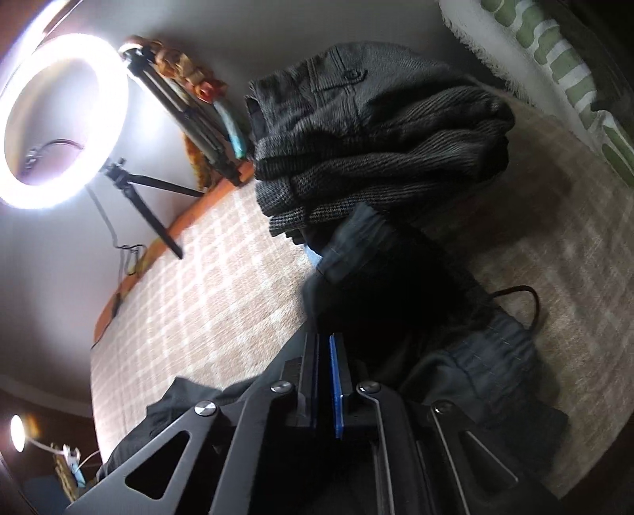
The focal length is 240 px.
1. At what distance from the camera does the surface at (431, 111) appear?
0.137 meters
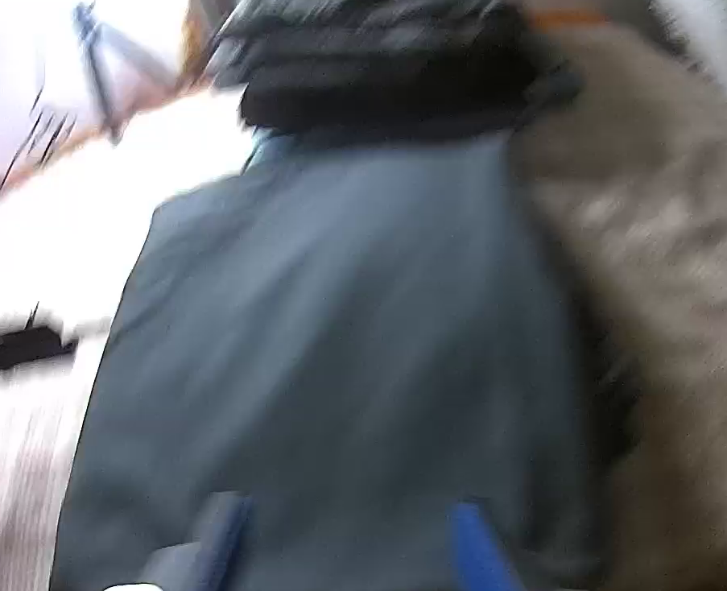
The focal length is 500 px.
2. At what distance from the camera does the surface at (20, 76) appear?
0.510 meters
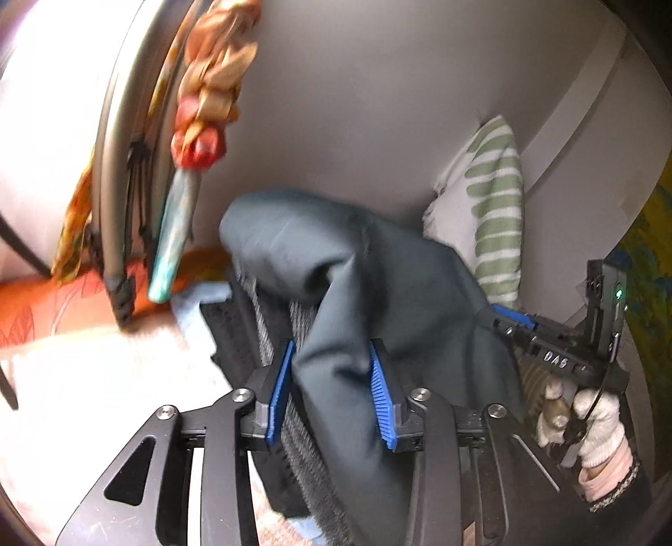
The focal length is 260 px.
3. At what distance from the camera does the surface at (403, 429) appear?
0.067 meters
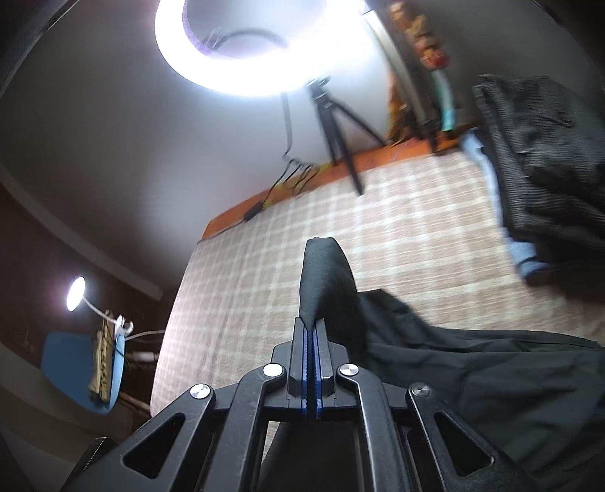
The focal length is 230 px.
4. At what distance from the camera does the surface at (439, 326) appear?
0.190 meters
